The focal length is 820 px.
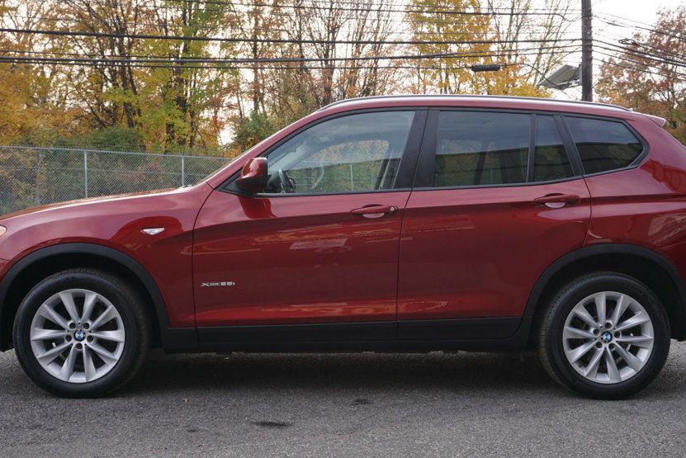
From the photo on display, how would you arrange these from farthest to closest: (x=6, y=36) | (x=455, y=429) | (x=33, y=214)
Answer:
(x=6, y=36) > (x=33, y=214) > (x=455, y=429)

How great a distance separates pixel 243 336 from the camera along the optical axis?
4.94 metres

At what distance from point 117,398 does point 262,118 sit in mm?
27444

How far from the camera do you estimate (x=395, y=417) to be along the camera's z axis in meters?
4.59

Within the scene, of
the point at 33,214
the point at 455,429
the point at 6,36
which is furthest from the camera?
the point at 6,36

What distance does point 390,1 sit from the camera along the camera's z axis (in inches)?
1257

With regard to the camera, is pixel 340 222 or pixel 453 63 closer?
pixel 340 222

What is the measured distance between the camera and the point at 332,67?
31018mm

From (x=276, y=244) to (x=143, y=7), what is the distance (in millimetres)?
30046

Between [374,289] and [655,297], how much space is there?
1.73 meters

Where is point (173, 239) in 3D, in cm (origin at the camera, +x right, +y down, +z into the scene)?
(-102, 7, 494)

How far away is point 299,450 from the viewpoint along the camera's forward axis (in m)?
3.99

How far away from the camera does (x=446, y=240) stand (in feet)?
16.2

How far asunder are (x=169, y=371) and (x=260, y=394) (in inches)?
38.2

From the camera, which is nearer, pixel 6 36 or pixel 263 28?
pixel 6 36

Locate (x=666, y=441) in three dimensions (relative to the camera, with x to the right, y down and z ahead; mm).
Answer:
(1663, 1090, 4156)

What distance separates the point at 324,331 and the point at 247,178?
103 cm

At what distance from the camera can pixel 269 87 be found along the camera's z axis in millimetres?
32689

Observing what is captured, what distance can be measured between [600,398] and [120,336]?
2948 mm

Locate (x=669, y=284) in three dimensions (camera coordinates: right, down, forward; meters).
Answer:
(2.05, 0.35, 5.10)

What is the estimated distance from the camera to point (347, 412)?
470cm

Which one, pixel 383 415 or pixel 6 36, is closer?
pixel 383 415

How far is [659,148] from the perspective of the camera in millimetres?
5164
